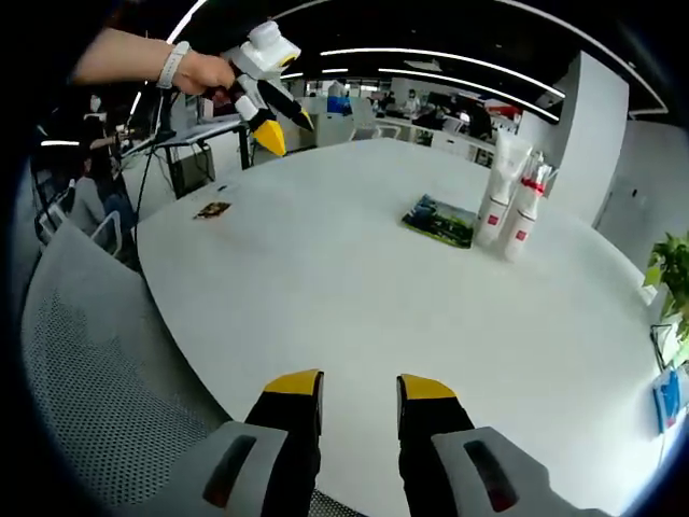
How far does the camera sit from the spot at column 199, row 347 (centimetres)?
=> Around 16.0 cm
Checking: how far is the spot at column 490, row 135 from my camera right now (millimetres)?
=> Around 3112 mm
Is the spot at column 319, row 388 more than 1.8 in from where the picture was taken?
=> Yes
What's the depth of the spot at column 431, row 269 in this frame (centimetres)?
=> Around 26.7 cm
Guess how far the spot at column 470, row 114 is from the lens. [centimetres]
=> Around 327.1 cm
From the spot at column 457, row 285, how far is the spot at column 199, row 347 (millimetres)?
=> Around 279 mm
